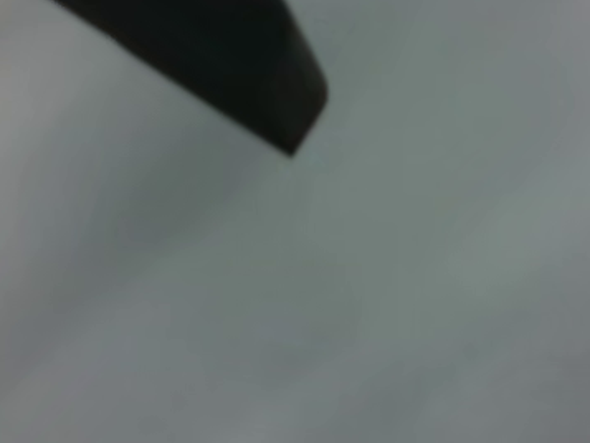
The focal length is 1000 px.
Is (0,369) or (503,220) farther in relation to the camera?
(0,369)

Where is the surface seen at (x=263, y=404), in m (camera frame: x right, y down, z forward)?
(-0.007, 0.040, 0.218)

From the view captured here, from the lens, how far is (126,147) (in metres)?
0.23

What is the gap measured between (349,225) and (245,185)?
0.085ft

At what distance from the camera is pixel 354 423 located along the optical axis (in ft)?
0.69

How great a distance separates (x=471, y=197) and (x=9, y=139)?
0.366 feet

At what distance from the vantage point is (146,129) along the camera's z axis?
0.762ft

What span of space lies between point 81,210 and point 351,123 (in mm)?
67

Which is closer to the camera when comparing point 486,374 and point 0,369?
point 486,374

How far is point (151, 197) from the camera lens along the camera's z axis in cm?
23.0

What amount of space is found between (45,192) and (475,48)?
4.13 inches

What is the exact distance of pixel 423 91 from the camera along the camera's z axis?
0.21 meters

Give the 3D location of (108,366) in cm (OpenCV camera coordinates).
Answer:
(-4.2, 3.3, 22.9)

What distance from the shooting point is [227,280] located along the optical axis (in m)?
0.22

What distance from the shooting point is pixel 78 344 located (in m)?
0.23

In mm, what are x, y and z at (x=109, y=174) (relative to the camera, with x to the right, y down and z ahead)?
(-43, -11, 234)

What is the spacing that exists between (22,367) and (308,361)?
69mm

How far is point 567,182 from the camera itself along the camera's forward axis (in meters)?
0.20

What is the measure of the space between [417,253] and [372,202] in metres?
0.01

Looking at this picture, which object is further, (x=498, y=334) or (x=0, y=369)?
(x=0, y=369)

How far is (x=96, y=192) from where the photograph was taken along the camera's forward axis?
234mm
